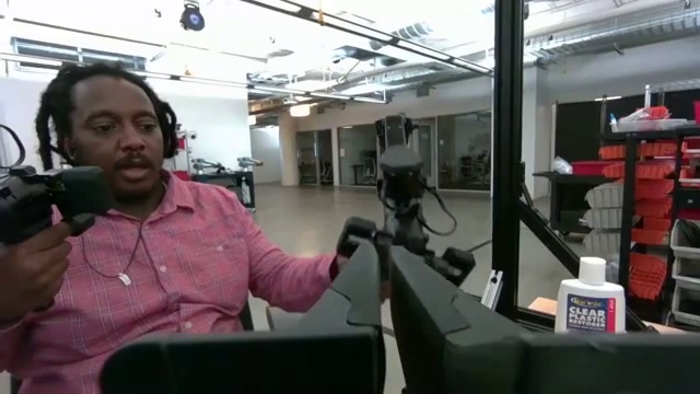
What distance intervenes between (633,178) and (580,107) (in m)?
1.762

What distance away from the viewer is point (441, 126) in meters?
5.272

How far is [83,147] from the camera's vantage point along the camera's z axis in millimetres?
512

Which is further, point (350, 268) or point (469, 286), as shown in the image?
point (469, 286)

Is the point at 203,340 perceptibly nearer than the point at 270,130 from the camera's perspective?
Yes

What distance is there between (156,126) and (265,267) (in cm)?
29.7

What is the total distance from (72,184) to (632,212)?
2626mm

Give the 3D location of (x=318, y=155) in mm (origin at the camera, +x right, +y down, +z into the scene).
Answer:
(-497, -635, 5362)

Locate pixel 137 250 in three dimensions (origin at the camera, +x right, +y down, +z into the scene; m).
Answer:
(-0.323, 0.079, 0.527)

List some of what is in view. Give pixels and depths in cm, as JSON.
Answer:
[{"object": "person", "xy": [164, 263], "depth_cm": 53.9}]

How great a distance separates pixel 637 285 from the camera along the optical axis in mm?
2115

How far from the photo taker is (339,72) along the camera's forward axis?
533.0cm

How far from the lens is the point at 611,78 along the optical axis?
4.578 meters

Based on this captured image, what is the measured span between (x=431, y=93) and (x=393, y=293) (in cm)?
555.4

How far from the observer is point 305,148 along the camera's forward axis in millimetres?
5407

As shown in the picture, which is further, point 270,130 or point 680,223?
point 270,130

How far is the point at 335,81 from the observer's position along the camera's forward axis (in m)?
5.358

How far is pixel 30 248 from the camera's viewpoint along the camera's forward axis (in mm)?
347
